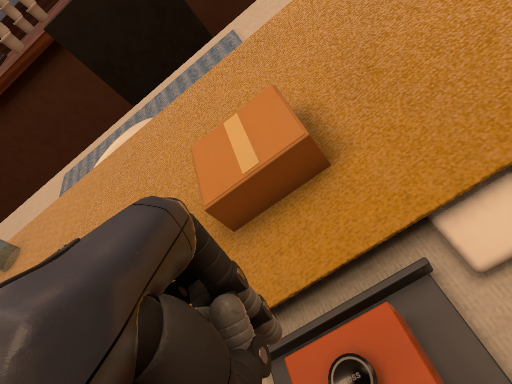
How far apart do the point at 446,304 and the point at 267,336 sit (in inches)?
7.40

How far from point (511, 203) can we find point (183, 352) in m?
0.31

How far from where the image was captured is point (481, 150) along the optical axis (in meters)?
0.31

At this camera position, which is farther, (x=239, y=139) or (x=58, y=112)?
(x=58, y=112)

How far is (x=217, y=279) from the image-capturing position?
15.2cm

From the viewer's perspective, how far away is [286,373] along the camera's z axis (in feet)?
1.07

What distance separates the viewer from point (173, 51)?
1.38 metres

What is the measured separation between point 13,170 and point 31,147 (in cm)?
20.3

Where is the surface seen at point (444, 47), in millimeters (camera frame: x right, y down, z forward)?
(222, -171, 396)

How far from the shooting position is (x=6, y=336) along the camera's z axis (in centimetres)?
6.3

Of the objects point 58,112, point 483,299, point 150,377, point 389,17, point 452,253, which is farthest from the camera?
point 58,112

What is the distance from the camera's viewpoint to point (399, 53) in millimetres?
433

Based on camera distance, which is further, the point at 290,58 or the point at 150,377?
the point at 290,58

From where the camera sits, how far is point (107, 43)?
1.30 metres

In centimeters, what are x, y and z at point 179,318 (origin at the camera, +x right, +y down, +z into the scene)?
(-2.1, 3.5, 9.4)

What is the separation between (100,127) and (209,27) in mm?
833

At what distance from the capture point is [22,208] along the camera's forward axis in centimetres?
106.3

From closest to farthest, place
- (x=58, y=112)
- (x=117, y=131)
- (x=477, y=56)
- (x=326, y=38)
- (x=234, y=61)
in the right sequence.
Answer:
(x=477, y=56), (x=326, y=38), (x=234, y=61), (x=117, y=131), (x=58, y=112)

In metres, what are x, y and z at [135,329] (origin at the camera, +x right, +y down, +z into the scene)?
(-0.030, 0.034, 0.083)

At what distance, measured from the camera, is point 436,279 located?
0.30 metres

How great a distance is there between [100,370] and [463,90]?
0.40 metres

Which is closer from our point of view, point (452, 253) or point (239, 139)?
point (452, 253)
